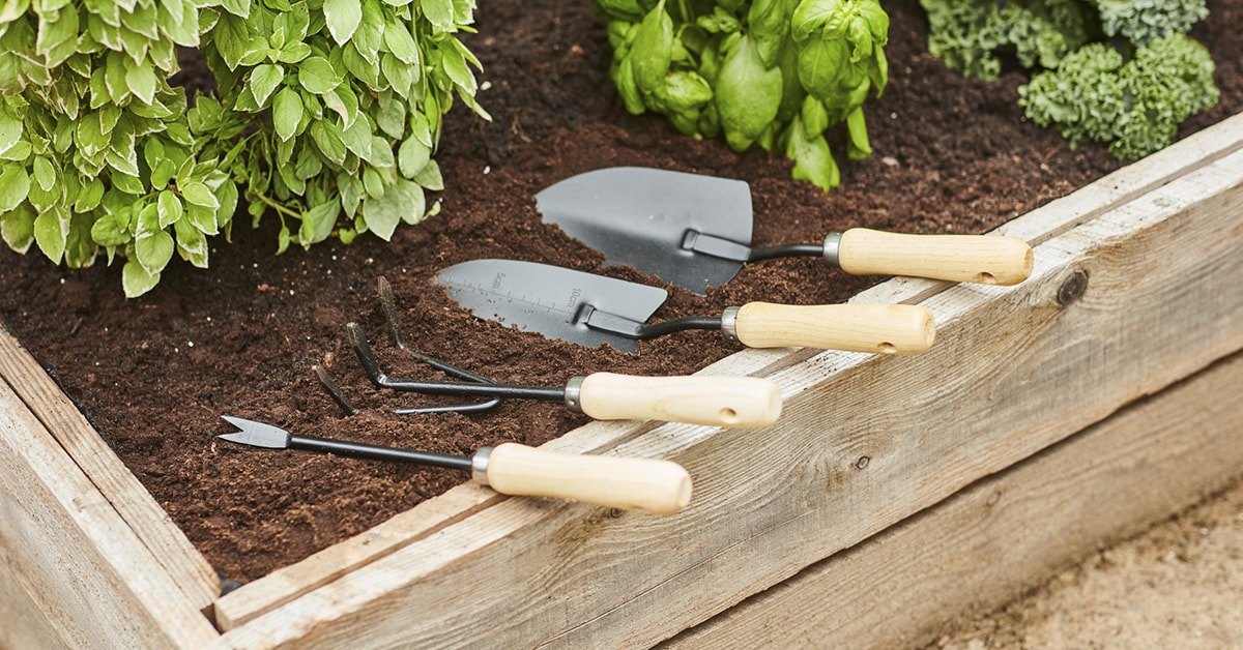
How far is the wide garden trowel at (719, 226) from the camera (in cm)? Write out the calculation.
Edge pixels: (538, 210), (1027, 279)
Real span ≈ 31.6 cm
Span in the image = √((1027 - 538)² + (279 - 210)²) = 494 px
Focal length ≈ 3160 px
Depth = focal length × real span / span in the image = 3160 × 31.6 / 494 = 202.1 cm
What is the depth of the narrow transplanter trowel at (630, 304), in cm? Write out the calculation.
Edge pixels: (435, 282), (935, 338)
Real span ≈ 30.5 cm
Span in the image = √((935 - 435)² + (338 - 282)²) = 503 px
Depth = focal length × real span / span in the image = 3160 × 30.5 / 503 = 191.6 cm
